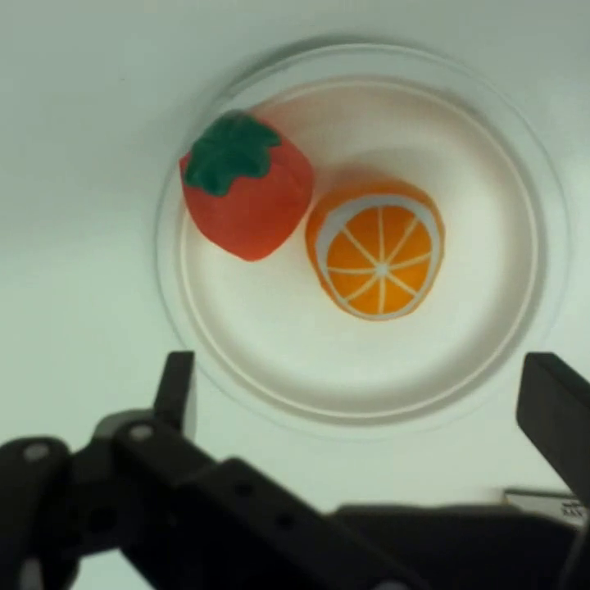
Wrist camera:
After img = np.flipud(img), which side of the orange at (380, 263) is the strawberry at (252, 201) on, left or right?
Left
If a scanner read the photo column by column starting from the left, which would it reach first: the orange at (380, 263) or the strawberry at (252, 201)?
The strawberry
